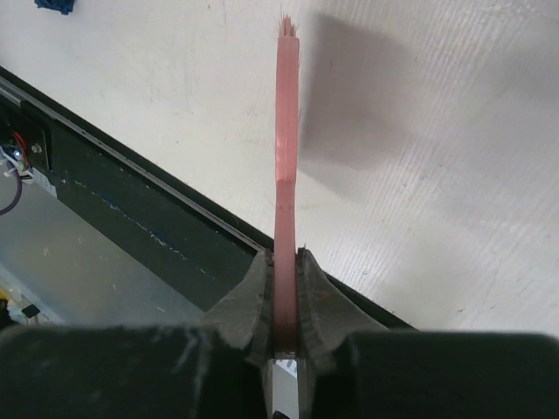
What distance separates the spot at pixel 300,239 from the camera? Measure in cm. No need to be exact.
I'd estimate 35 centimetres.
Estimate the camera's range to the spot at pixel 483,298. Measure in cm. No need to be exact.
Close to 27 centimetres.
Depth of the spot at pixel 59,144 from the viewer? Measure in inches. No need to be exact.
I'd say 20 inches.
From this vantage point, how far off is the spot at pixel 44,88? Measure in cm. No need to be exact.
Its depth is about 48 centimetres.
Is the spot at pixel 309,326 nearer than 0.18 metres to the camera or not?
Yep.
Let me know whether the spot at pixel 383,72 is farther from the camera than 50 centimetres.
Nope.
